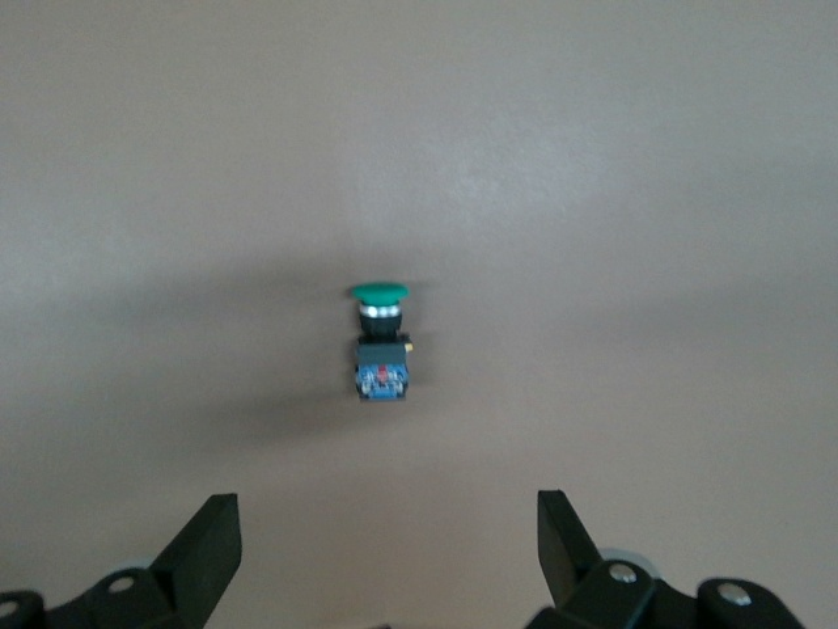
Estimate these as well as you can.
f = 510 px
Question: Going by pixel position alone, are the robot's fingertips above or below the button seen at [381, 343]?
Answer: below

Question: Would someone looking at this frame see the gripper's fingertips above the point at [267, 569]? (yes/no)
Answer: yes

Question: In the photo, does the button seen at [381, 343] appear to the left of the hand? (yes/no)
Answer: yes

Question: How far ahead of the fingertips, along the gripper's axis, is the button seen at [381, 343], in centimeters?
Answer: 19.2

